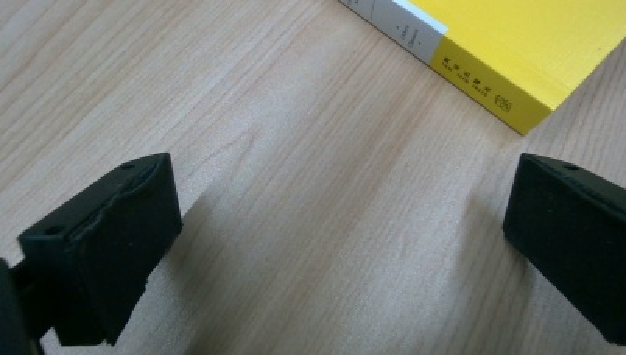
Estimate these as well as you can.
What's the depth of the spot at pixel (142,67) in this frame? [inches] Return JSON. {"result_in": 4.7}
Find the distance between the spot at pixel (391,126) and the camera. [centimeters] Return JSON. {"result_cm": 10.9}
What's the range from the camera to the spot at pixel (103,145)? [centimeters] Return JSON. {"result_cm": 10.7}
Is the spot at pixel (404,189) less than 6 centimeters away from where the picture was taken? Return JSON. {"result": false}
